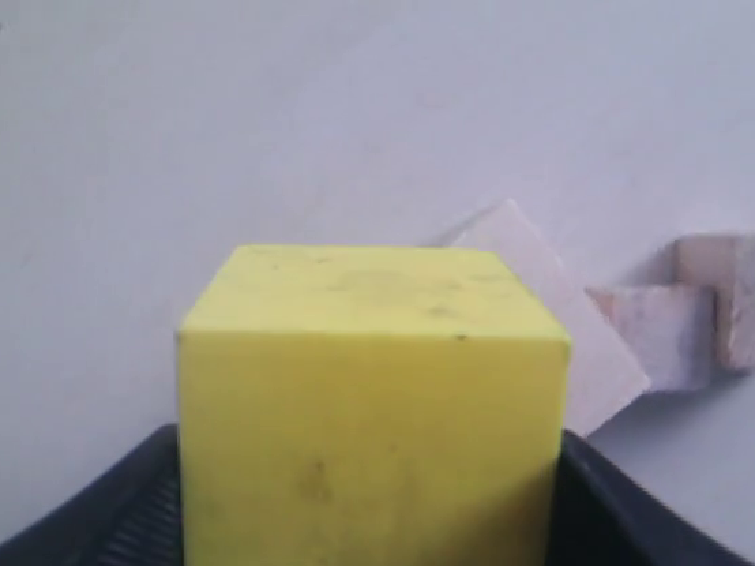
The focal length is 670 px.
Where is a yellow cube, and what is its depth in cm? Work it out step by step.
Location: (371, 392)
Endpoints: (181, 450), (558, 450)
Size in the image = 558 - 181 = 377 px
Real size: about 5.7 cm
Distance from the camera = focal length * real size / size in the image = 670 * 5.7 / 377 = 10.1 cm
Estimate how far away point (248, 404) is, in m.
0.097
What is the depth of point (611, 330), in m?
0.220
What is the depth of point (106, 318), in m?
0.303
